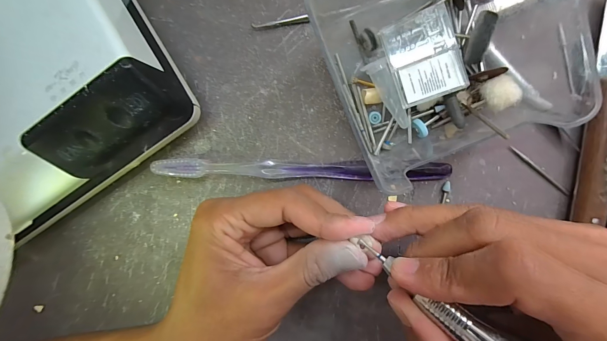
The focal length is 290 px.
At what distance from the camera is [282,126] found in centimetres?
19.7

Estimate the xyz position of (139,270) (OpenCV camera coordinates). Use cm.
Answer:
(-12.0, 7.3, 21.3)

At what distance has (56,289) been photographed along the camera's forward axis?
0.224 m

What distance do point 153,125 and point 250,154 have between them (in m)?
0.063

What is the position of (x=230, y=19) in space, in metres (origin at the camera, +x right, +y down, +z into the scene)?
(-0.050, -0.104, 0.200)

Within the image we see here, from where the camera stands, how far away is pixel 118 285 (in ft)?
0.713

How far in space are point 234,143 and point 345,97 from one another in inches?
3.26

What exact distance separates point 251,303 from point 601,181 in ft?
0.643

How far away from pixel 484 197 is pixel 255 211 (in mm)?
141

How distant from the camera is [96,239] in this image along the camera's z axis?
8.66 inches

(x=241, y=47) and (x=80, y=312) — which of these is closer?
(x=241, y=47)

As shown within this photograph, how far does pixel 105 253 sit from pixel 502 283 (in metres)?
0.248

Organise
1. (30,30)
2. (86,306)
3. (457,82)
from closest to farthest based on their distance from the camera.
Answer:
1. (457,82)
2. (30,30)
3. (86,306)

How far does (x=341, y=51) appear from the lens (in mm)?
172

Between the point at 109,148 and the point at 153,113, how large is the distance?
0.032 meters

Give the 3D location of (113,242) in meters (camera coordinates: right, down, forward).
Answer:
(-0.142, 0.054, 0.217)

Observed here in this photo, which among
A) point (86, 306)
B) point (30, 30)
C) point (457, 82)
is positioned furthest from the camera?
point (86, 306)

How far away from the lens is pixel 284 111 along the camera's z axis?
0.645 feet

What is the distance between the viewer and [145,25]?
0.179m

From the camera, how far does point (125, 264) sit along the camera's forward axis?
214mm

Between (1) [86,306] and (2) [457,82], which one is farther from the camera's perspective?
(1) [86,306]

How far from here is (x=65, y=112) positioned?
0.146 metres
